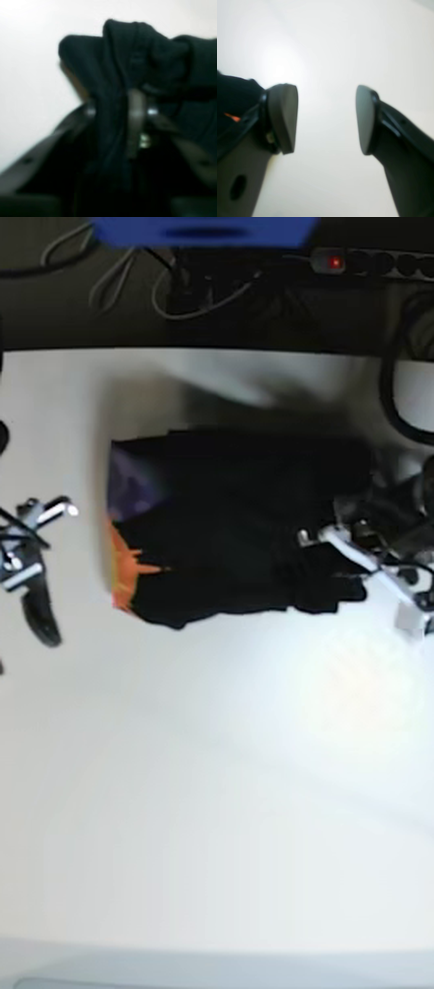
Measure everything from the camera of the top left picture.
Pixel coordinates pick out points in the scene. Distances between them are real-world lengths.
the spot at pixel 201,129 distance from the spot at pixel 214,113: 19mm.
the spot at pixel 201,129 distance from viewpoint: 146mm.
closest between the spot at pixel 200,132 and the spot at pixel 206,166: The spot at pixel 206,166.
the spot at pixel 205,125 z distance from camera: 146mm.
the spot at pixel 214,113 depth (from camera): 145mm.
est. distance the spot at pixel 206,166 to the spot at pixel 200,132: 100mm.
